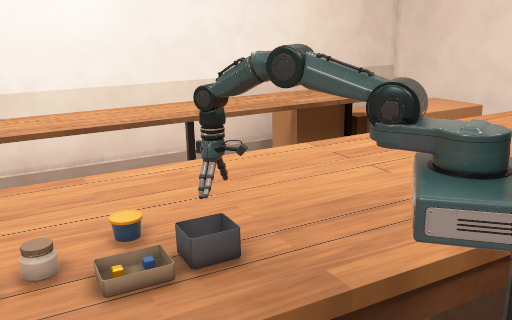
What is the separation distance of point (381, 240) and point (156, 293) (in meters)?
0.627

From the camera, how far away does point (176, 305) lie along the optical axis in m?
1.029

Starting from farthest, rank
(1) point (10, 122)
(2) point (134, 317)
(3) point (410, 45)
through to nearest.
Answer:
(3) point (410, 45), (1) point (10, 122), (2) point (134, 317)

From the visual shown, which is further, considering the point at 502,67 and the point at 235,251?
the point at 502,67

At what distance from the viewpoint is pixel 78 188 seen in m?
1.813

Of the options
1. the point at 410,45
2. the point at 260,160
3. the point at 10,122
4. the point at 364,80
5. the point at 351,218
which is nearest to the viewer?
the point at 364,80

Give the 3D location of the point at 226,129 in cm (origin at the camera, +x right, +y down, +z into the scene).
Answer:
(-32.7, -33.8, 524.1)

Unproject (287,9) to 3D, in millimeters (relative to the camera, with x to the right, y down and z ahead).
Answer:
(350, -1672, 5257)

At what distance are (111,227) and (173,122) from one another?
193.8 centimetres

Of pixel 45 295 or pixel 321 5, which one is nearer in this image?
pixel 45 295

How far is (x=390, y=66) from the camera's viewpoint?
6.127 meters

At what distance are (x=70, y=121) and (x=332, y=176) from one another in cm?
214.8

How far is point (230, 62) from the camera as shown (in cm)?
508.6

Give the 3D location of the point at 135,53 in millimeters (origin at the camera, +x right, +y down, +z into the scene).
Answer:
(-1172, -1036, 4604)

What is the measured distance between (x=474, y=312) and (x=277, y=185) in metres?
1.277

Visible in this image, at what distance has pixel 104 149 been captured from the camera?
15.327 feet

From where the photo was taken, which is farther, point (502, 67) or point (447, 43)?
point (447, 43)

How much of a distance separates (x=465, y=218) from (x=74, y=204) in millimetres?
1329

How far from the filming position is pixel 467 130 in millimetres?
815

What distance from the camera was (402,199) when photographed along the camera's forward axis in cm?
161.6

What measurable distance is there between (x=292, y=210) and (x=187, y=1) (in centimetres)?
371.5

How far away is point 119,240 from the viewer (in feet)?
4.409

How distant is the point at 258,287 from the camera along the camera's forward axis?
109.2cm
